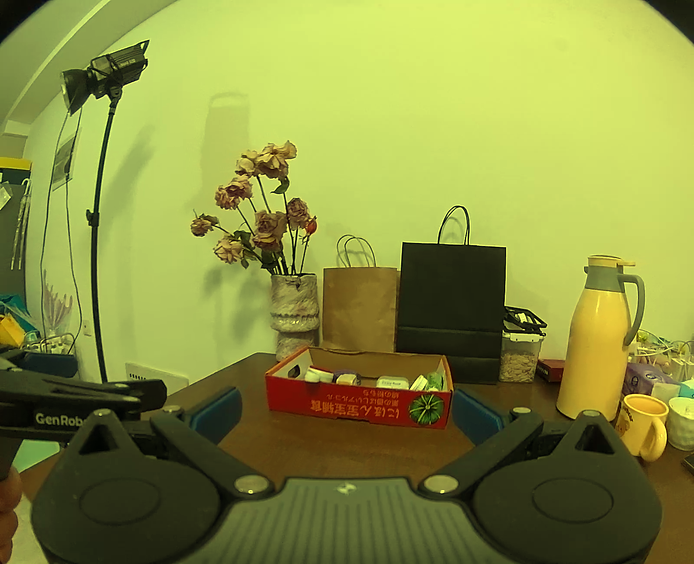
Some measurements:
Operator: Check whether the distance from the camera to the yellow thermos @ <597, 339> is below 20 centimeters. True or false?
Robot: False
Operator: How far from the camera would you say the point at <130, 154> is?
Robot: 105.6 centimeters
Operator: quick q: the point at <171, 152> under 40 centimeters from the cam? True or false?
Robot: False
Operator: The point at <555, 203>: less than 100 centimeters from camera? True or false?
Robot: True
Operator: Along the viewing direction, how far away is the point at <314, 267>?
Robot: 90.4 centimeters
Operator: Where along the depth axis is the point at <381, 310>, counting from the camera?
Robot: 79.8 centimeters
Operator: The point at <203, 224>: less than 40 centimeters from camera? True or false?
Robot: False
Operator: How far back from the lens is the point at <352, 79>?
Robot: 79.1 centimeters
